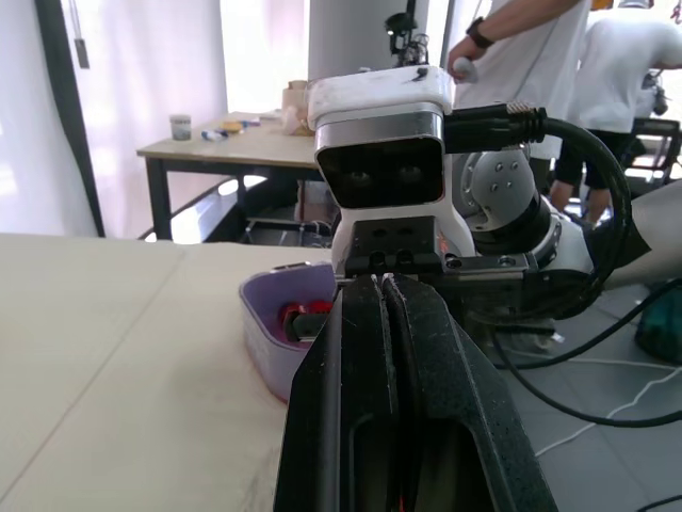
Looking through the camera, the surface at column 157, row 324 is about 478 mm away.
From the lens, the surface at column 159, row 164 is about 1163 mm away.
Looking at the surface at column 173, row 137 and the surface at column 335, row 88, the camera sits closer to the surface at column 335, row 88.
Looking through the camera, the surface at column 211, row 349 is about 440 mm away.
